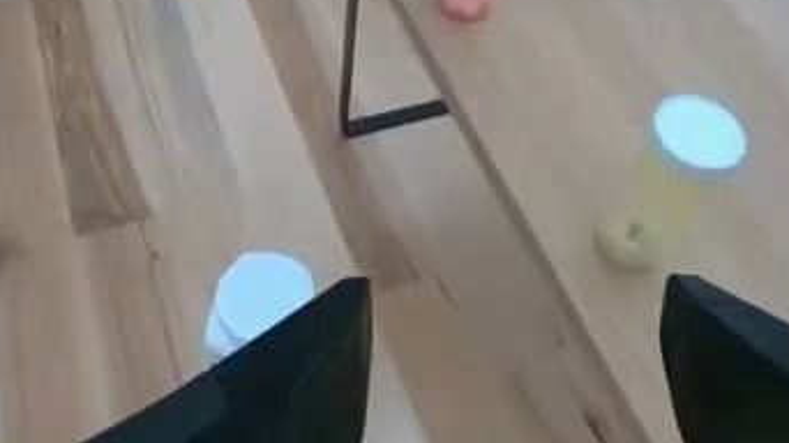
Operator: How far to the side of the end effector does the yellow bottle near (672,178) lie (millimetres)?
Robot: 50 right
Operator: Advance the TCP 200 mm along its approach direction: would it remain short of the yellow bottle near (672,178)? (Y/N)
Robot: N
